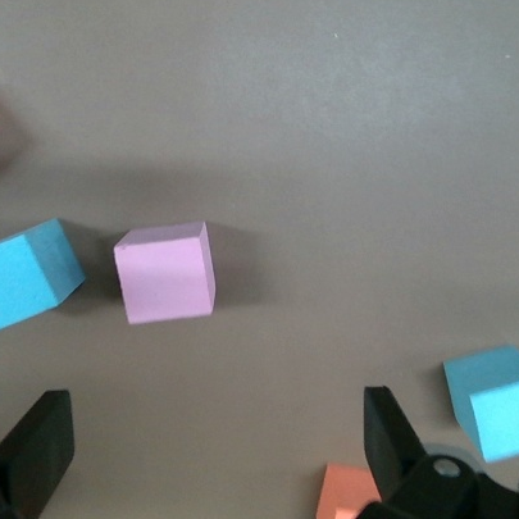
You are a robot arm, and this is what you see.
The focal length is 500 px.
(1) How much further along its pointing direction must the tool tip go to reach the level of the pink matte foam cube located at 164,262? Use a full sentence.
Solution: Along the tool axis, the pink matte foam cube located at 164,262 sits beyond the tool tip by 20 centimeters.
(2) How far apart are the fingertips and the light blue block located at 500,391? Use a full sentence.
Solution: The gap from the gripper tips to the light blue block located at 500,391 is around 30 centimeters.
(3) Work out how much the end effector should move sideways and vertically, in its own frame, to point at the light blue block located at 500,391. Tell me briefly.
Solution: Go 20 centimeters to the right and 10 centimeters down.
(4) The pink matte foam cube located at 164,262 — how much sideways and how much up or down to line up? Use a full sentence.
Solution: The sideways and vertical offset from the gripper's axis to the pink matte foam cube located at 164,262 is 5 centimeters to the left and 0 centimeters up.
